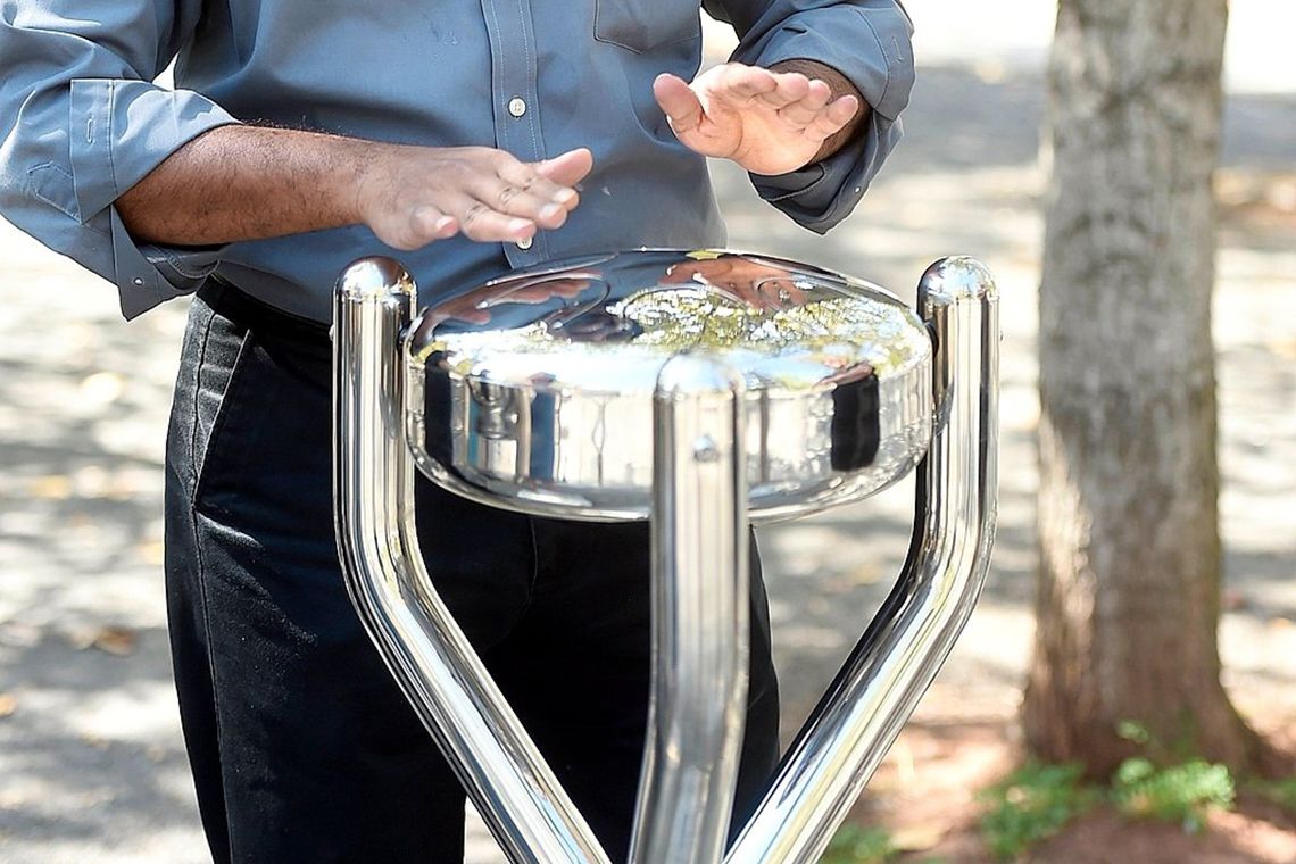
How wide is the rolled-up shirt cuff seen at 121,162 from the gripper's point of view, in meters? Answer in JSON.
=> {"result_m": 0.18}
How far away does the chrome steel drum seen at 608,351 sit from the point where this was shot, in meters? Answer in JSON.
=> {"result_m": 1.96}
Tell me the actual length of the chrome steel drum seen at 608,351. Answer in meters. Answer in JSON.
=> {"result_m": 0.36}
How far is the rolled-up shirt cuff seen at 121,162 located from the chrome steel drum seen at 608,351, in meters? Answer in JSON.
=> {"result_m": 0.52}
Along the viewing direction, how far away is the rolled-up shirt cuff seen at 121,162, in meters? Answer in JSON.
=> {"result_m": 2.26}
